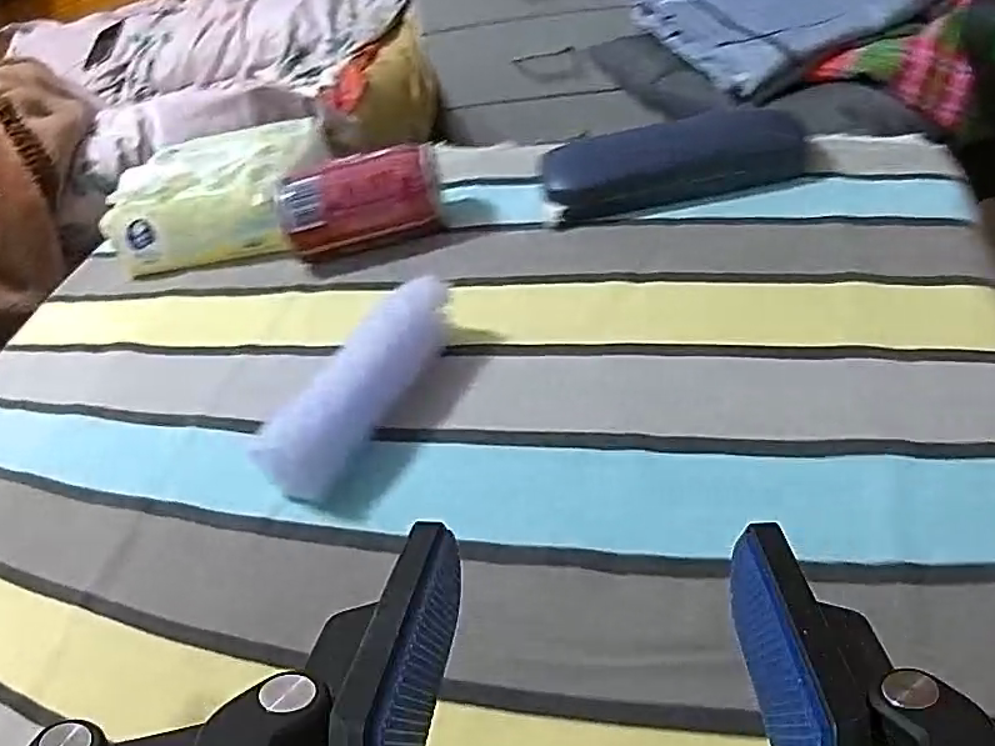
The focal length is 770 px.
1. I'd like the distance from the camera to the red can. Measure in centimeters.
Somewhere near 37.7 cm.
2. Which is nearer to the camera, would you say: the pale lilac roll or the yellow tissue pack?
Should be the pale lilac roll.
3. Which one is farther, camera-wise: the dark blue case or the striped table cover?
Looks like the dark blue case.
4. In this image, is the pale lilac roll narrower than 1 cm? Answer yes or no.
No.
